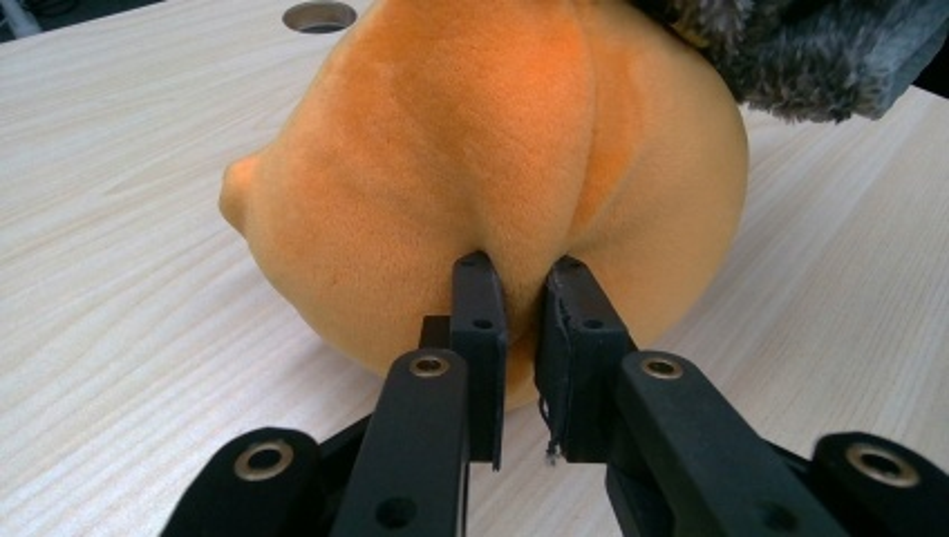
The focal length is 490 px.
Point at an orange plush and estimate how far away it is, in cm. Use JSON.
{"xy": [493, 146], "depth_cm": 10.3}
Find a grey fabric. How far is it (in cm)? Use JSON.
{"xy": [795, 54], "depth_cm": 10.8}
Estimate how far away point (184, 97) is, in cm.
26.7
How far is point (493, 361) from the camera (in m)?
0.077
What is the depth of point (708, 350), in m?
0.186
